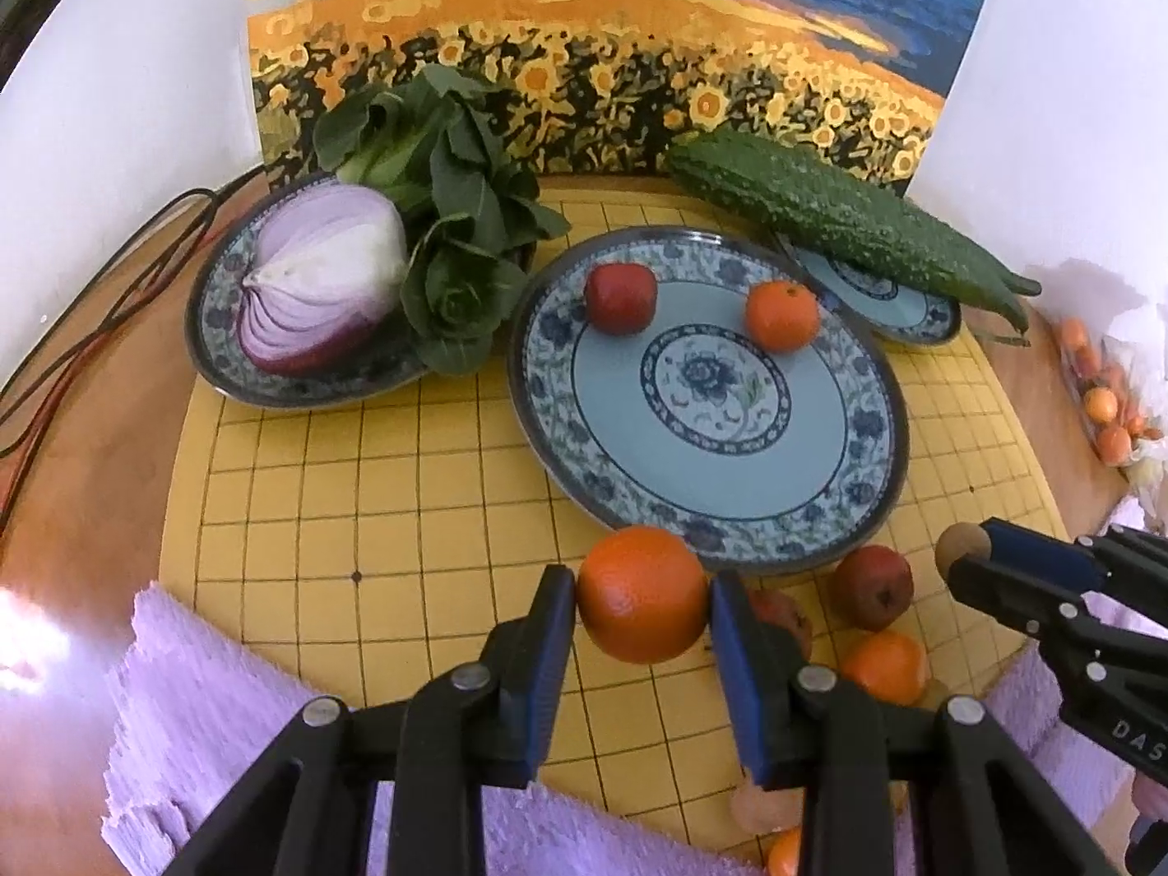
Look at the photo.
Relative to the red fruit @ [618, 289], does the large orange @ [641, 594] belong to the foreground or the background of the shot?
=> the foreground
Which of the large orange @ [641, 594] or the red fruit @ [618, 289] sits with a smaller gap to the image's lower border?
=> the large orange
